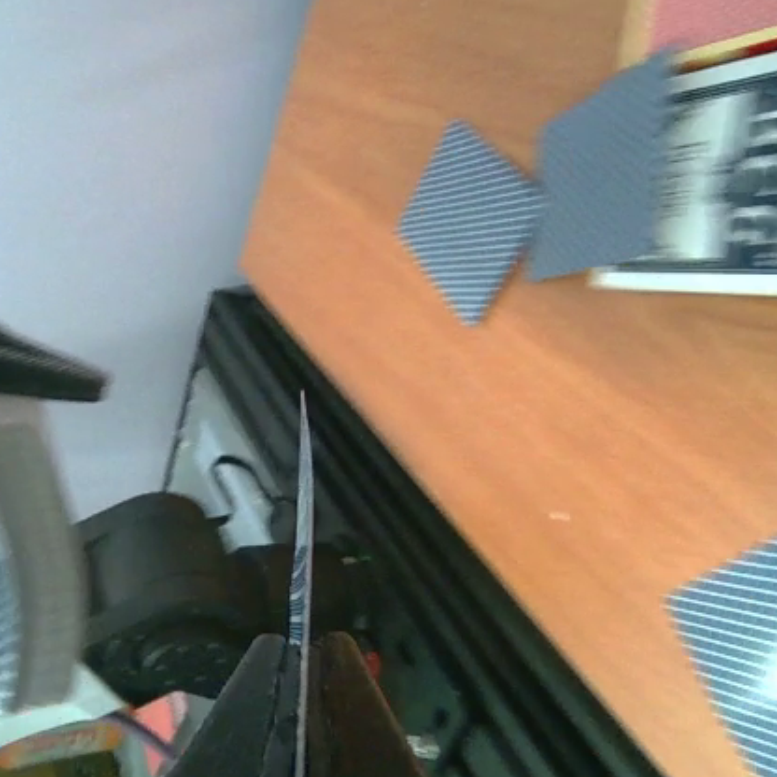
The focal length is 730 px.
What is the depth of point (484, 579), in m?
0.32
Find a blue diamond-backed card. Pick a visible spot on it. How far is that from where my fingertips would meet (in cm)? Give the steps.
Where the fingertips would meet: pixel (309, 674), depth ≈ 9.5 cm
Blue diamond-backed card: pixel (473, 211), depth ≈ 32.2 cm
Ahead = object depth - fingertip depth = 32.2 - 9.5 = 22.7 cm
Right of the fingertips ≈ 7.5 cm
Down from the fingertips ≈ -12.3 cm
Total distance = √(ahead² + right² + down²) = √(22.7² + 7.5² + (-12.3)²) = 26.9 cm
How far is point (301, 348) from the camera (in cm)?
49.4
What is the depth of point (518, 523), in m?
0.29
